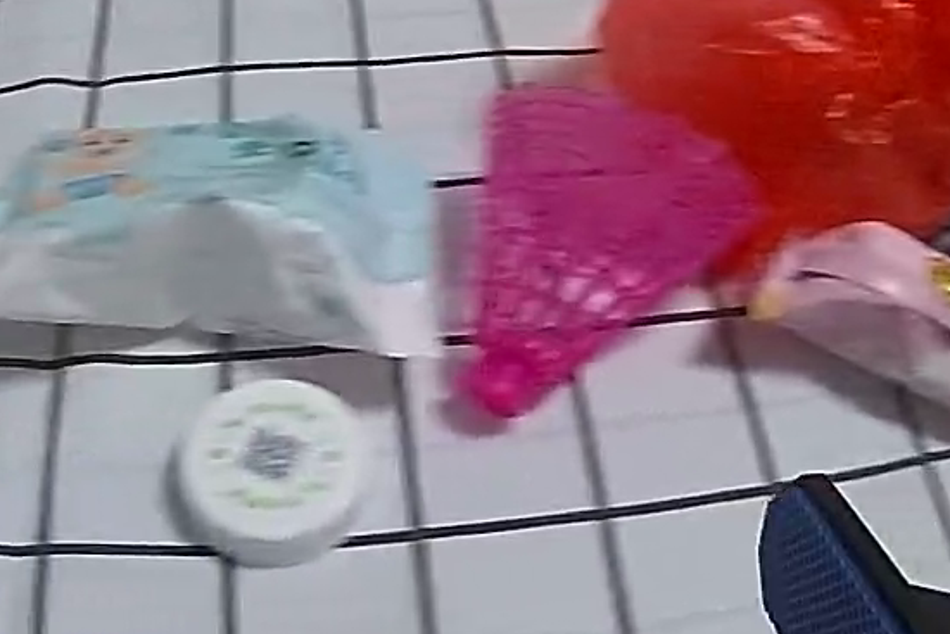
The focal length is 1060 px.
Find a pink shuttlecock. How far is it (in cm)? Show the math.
Location: (603, 201)
Edge pixels: (476, 245), (703, 271)
Apparent size = sqrt((703 - 476)**2 + (271 - 245)**2) = 228 px
Real size ~ 5.0 cm
Depth = focal length * real size / apparent size = 1060 * 5.0 / 228 = 23.2 cm
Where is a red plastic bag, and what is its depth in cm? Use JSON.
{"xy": [843, 61], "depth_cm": 21.0}
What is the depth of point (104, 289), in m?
0.218
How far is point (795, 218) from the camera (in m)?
0.229
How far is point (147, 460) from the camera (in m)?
0.220
